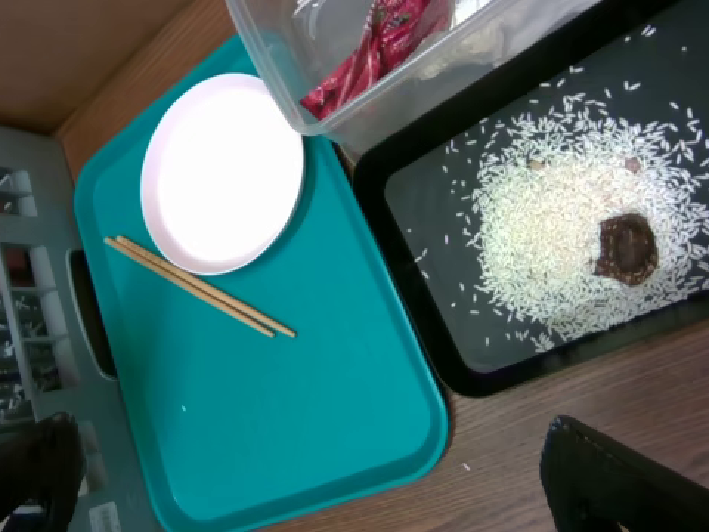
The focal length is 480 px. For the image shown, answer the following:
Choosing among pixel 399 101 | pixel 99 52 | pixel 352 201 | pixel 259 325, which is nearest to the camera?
pixel 399 101

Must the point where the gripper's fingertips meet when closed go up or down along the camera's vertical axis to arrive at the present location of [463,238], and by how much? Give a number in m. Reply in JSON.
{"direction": "up", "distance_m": 0.054}

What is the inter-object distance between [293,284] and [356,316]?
0.065 metres

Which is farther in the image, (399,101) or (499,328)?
(499,328)

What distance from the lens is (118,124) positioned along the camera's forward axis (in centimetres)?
51.8

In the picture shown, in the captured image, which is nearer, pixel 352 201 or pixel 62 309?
pixel 352 201

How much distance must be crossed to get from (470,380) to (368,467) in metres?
0.107

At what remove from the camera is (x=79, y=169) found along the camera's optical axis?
0.538 m

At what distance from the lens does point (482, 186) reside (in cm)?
35.5

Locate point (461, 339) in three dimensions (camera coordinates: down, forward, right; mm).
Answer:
(53, 354, 76)

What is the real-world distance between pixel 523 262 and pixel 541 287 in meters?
0.020

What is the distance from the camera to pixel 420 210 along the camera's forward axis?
0.372 m

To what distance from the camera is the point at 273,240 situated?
404mm

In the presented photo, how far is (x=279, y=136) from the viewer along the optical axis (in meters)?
0.419

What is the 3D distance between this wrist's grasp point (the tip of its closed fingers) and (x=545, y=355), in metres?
0.274

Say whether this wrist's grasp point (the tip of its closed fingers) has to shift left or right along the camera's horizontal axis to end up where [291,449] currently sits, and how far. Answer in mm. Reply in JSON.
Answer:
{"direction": "left", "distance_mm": 44}

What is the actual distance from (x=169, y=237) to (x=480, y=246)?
0.290 meters

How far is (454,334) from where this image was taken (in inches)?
14.03

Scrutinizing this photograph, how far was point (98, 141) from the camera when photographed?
530 mm

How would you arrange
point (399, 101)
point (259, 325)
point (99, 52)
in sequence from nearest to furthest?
1. point (399, 101)
2. point (259, 325)
3. point (99, 52)

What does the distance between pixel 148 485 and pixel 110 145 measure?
353 millimetres

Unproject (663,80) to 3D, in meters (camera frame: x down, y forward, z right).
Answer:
(-0.116, 0.315, 0.192)

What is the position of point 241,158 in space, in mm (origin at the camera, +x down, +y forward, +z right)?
(-99, 437, -105)

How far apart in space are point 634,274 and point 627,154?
76 millimetres

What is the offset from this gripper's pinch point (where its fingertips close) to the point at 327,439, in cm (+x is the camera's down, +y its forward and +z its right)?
(10.6, 29.4, -1.4)

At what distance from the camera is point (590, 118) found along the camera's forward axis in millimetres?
330

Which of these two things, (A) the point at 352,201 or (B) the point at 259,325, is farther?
(B) the point at 259,325
